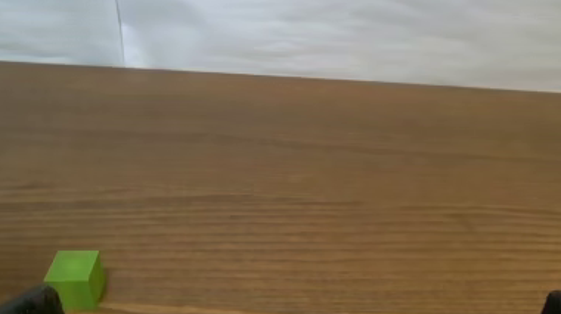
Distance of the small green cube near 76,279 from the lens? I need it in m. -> Roughly 0.288 m.
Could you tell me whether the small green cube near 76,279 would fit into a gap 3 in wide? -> Yes.
